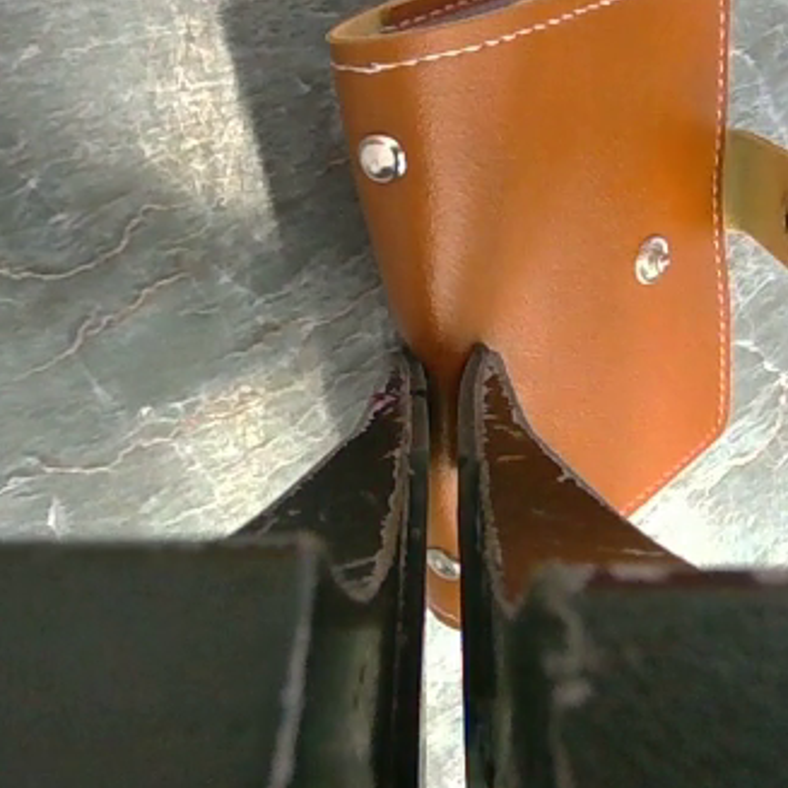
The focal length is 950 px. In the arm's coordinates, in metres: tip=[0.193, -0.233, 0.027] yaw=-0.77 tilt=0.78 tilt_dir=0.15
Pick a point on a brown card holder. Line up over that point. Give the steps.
Brown card holder: at (543, 210)
Going straight down, the gripper lands at: (388, 343)
Error right in the image ≈ 0.012 m
Error up in the image ≈ 0.027 m
Image right, in the arm's axes = (cos(yaw), sin(yaw)) = (cos(-0.77), sin(-0.77)) = (0.718, -0.696)
Image up, in the arm's axes = (-sin(yaw), cos(yaw)) = (0.696, 0.718)
Move = error right * image right + error up * image up = 0.012 * (0.718, -0.696) + 0.027 * (0.696, 0.718) = (0.027, 0.011) m
New position = tip + move = (0.193, -0.233) + (0.027, 0.011) = (0.220, -0.222) m
Distance to move = sqrt(0.027^2 + 0.011^2) = 0.029 m
Lined up before the move (within 0.02 m)? 0.029 >= 0.02, so no
